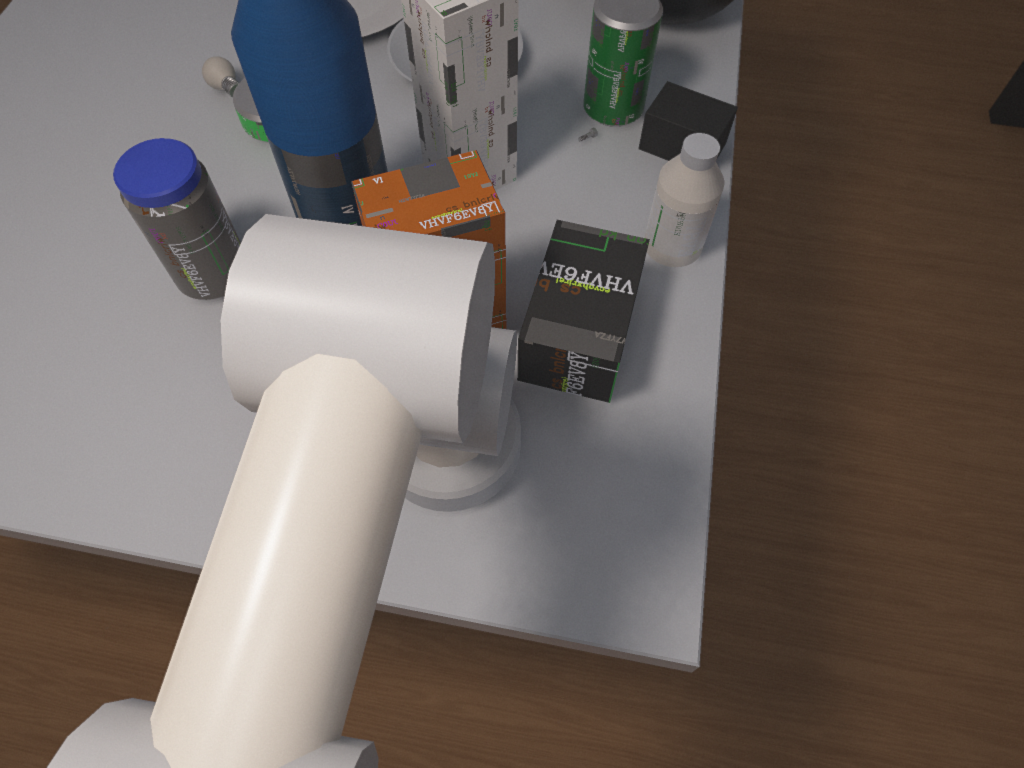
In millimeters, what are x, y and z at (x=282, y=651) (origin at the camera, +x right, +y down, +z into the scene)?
(-79, 92, 260)

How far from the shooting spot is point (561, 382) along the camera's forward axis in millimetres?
636

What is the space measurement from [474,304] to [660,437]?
362 mm

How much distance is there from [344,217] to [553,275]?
182mm

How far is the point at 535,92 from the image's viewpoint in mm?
833

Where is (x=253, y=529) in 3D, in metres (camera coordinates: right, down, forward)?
(-0.094, 0.053, 0.273)

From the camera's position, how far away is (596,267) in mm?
630

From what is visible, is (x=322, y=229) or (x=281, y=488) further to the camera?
(x=322, y=229)

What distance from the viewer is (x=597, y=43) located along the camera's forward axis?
732 mm

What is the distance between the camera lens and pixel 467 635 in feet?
4.264

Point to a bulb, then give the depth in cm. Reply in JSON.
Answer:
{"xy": [220, 74], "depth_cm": 80.6}

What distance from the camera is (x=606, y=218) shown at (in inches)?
29.34

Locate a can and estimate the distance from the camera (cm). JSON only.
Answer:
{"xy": [620, 59], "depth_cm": 73.1}

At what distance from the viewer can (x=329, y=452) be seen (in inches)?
11.09

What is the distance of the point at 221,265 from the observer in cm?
66.3

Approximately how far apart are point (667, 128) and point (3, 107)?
0.711 metres

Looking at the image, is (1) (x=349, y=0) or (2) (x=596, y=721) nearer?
(1) (x=349, y=0)

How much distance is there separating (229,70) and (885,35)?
1.945 m

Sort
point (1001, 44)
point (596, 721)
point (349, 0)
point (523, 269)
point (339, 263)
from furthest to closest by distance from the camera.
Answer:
point (1001, 44) > point (596, 721) > point (349, 0) > point (523, 269) > point (339, 263)
